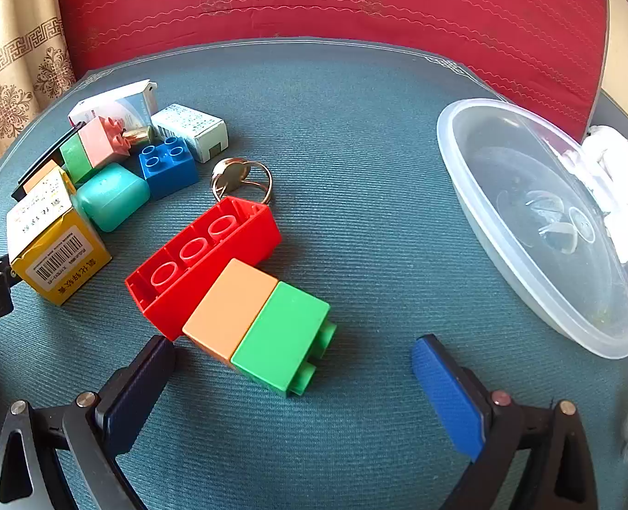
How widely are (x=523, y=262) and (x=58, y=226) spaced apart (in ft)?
0.653

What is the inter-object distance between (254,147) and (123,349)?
0.148 metres

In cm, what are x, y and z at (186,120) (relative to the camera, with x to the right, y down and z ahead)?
(-8.5, -9.3, 16.3)

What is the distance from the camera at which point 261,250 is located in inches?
4.81

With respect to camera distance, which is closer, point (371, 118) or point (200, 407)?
point (200, 407)

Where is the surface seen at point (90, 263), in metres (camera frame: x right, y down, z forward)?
(-0.114, 0.004, 0.113)

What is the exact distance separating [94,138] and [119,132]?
0.82 inches

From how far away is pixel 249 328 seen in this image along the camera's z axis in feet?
0.285

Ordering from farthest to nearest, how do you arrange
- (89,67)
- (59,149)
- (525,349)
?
(89,67), (59,149), (525,349)

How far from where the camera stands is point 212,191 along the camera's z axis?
0.496 feet

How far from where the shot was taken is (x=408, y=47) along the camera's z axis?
0.455 metres

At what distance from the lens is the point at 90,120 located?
0.148 meters

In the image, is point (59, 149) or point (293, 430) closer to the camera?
point (293, 430)

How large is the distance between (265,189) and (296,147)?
0.048 m

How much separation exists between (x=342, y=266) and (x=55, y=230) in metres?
0.136

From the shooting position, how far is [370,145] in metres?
0.189

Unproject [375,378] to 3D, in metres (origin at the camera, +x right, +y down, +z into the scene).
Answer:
(0.025, 0.048, 0.102)

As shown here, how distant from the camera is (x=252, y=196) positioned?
153mm

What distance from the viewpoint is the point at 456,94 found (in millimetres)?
282

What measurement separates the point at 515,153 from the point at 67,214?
298mm

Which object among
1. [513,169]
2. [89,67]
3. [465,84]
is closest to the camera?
[513,169]

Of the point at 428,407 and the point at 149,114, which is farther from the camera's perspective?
the point at 149,114

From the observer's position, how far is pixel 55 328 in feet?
0.321
